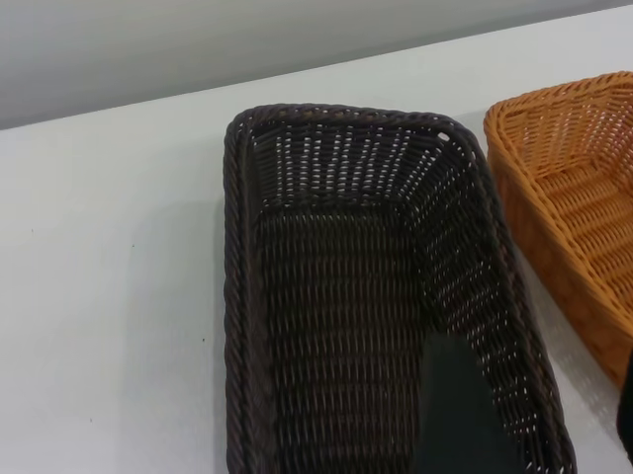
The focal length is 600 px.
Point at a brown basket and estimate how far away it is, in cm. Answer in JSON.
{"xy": [368, 242], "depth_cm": 52.7}
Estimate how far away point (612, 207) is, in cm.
58.8
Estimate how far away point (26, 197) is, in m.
0.518
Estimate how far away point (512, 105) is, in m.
0.527
